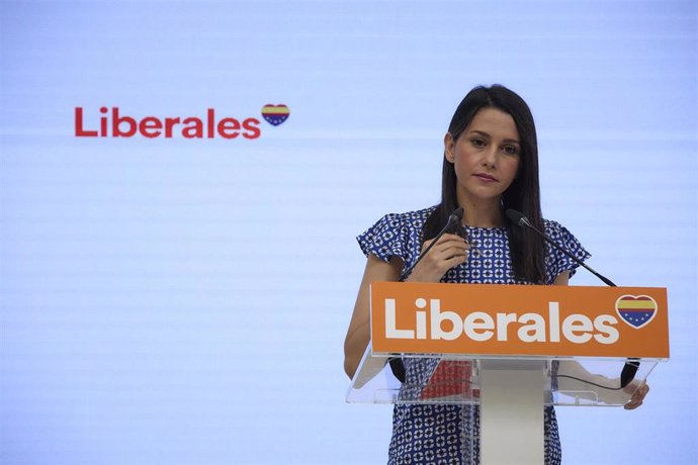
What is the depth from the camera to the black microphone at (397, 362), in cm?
563.4
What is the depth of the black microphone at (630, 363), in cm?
562.0
